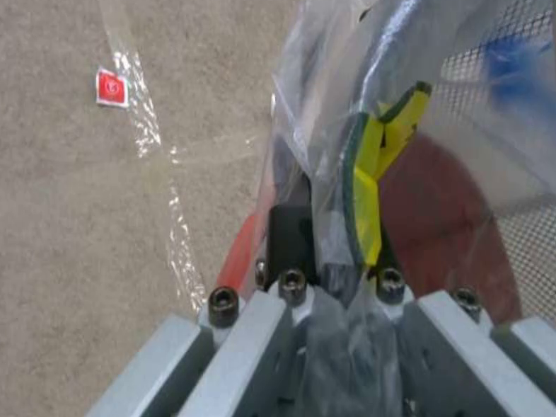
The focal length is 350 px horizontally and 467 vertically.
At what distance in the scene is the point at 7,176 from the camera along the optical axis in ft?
1.57

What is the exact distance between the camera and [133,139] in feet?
1.85

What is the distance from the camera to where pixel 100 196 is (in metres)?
0.52

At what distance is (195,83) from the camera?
2.127 feet

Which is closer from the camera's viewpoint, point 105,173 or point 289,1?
point 105,173

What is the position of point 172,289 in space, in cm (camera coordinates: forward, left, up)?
(51.0, 15.2, -8.8)

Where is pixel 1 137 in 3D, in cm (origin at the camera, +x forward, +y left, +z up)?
(49.3, 38.6, 7.4)

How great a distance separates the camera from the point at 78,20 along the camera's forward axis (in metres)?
0.60

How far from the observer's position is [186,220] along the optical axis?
553mm

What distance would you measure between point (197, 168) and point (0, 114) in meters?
0.28

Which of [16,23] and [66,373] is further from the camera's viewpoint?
[16,23]

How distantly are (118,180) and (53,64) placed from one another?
184mm

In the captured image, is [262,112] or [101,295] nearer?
[101,295]

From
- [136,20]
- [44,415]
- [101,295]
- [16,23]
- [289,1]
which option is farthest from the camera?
[289,1]

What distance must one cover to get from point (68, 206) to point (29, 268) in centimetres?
7.8

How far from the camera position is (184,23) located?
0.69 m

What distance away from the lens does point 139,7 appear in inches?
25.88

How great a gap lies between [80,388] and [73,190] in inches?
8.04

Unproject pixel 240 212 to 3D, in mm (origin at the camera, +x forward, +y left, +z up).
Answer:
(591, 63, -4)

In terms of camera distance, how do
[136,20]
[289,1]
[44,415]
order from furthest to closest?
[289,1]
[136,20]
[44,415]

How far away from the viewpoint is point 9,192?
0.47 m

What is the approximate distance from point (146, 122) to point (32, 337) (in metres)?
0.28

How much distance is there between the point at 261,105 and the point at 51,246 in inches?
15.58
